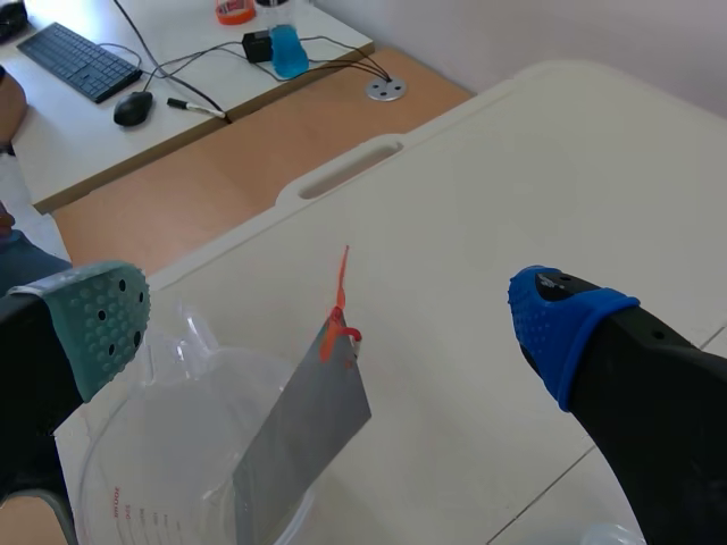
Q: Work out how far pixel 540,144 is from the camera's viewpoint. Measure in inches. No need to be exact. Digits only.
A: 15
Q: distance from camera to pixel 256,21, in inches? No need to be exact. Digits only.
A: 39
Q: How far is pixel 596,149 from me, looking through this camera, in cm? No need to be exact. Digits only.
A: 36
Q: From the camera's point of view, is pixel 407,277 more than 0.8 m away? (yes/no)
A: no
